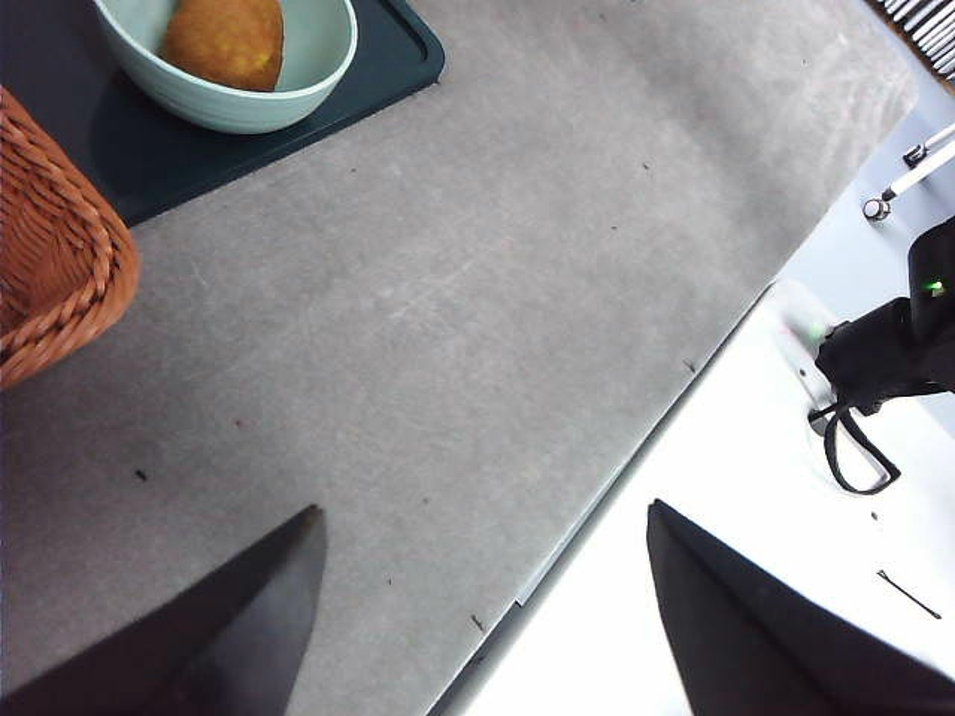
* **the bowl at [320, 26] alignment move from the gripper axis:** 91 mm to the left, 110 mm up
* **fingertip approach offset of the bowl at [320, 26]:** 298 mm
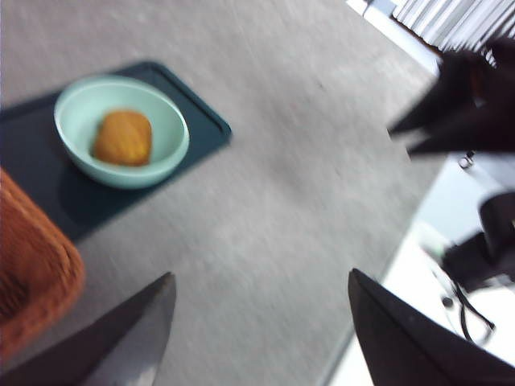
* **the bowl at [84, 102] alignment move from the gripper axis:** 184 mm to the left, 27 mm up
* **fingertip approach offset of the bowl at [84, 102]:** 281 mm
